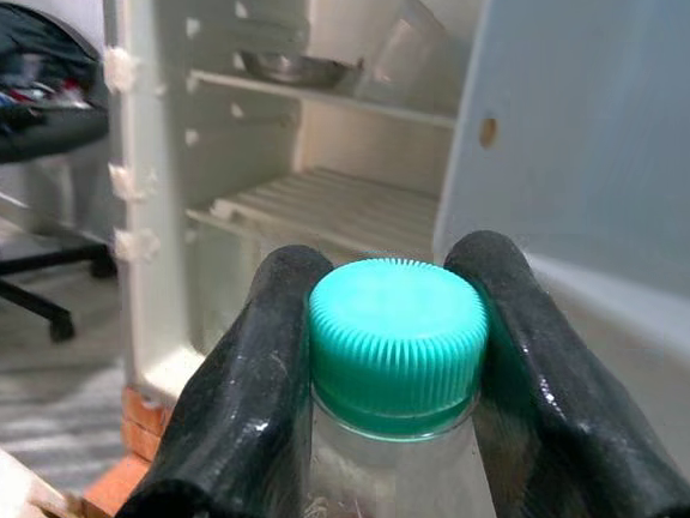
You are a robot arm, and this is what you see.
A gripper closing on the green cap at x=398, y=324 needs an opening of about 0.026 m.
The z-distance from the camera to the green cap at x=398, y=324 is 0.070 m.
